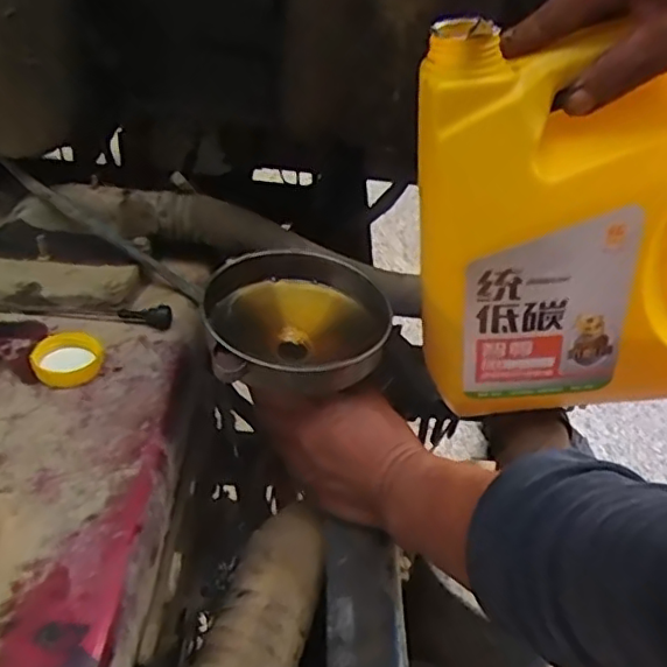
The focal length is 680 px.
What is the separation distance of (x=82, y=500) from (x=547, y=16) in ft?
1.310

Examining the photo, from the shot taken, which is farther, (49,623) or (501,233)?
(501,233)

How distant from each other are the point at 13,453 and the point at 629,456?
145.0 cm

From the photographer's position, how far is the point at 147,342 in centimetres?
53.3

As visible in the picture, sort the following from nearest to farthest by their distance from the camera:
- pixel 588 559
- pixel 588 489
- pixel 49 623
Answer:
pixel 588 559, pixel 588 489, pixel 49 623

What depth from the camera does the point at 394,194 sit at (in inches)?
24.63

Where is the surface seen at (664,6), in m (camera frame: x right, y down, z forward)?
(0.174, -0.172, 0.358)

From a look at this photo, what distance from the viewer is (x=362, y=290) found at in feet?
1.723

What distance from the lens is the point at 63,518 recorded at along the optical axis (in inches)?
15.90

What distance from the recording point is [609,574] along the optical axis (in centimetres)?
26.0

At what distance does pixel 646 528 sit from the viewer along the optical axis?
0.270 meters

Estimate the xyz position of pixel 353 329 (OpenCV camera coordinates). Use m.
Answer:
(0.015, -0.003, 0.496)

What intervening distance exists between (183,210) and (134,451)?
229mm

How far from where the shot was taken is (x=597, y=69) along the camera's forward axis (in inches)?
15.44

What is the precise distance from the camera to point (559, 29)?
0.395 meters

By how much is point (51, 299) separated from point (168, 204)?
0.416 feet

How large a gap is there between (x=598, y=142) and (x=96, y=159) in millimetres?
934

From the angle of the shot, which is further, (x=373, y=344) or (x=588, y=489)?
(x=373, y=344)

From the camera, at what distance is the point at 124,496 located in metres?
0.421

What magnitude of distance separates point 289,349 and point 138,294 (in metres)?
0.149

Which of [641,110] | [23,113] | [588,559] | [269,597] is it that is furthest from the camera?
[23,113]

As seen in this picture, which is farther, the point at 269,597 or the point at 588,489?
the point at 269,597

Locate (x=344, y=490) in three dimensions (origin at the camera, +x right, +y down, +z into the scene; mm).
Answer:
(8, 113, 489)
